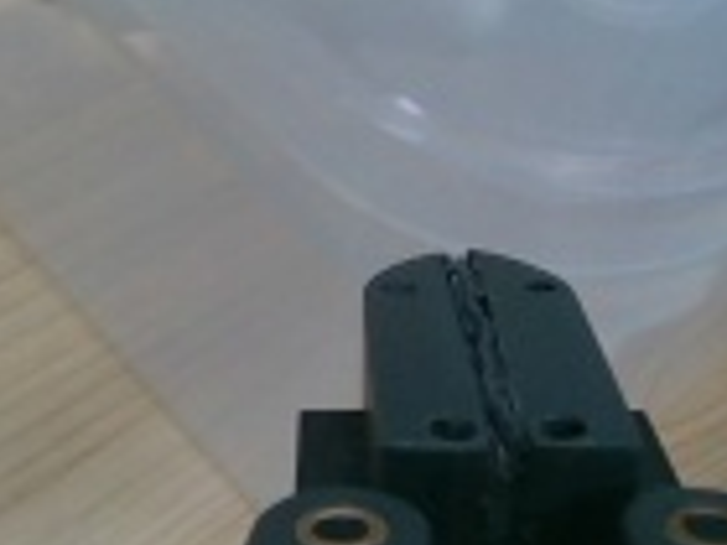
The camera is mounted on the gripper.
Of the two, the spot at pixel (542, 428) and the spot at pixel (147, 423), the one nearest the camera is the spot at pixel (542, 428).
The distance from the camera to the spot at pixel (480, 537) comes out to 3.2 inches.
Of the spot at pixel (116, 521) and the spot at pixel (542, 386), the more distant from the viewpoint is the spot at pixel (116, 521).
